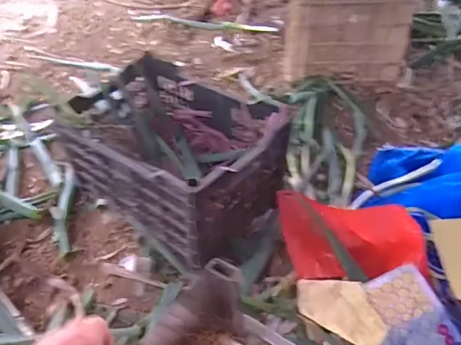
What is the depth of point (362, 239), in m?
0.864
